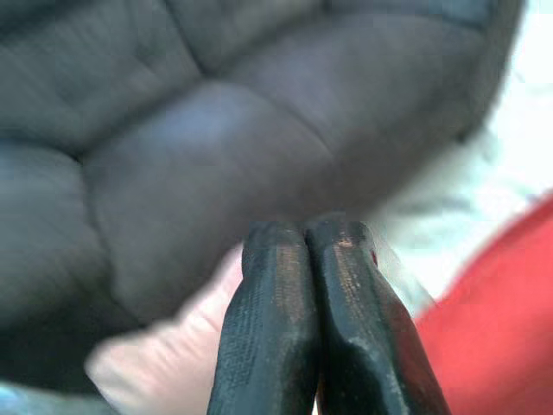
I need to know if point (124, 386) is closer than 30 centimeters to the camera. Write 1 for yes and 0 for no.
0
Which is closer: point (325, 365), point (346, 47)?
point (325, 365)
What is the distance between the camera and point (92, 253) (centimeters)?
57.8 centimeters
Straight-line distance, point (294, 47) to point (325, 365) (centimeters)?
92.4 centimeters
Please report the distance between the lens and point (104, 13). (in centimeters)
88.2 centimeters
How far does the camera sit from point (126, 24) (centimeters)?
90.1 centimeters
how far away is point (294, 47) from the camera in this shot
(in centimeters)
88.0 centimeters
